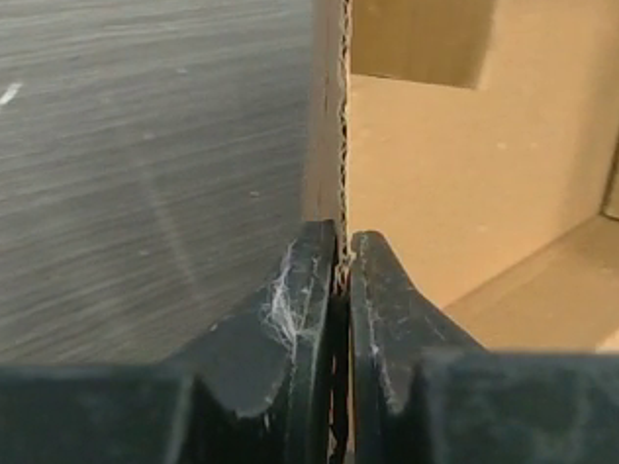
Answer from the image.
Using depth, how far is the surface at 214,267 from the surface at 46,185?
A. 3.0 inches
B. 1.0 inches
C. 1.7 inches
D. 5.2 inches
A
Estimate depth: the surface at 85,230.
A. 12.3 inches
B. 21.2 inches
A
which is nearer, the surface at 214,267 or the surface at 269,378
A. the surface at 269,378
B. the surface at 214,267
A
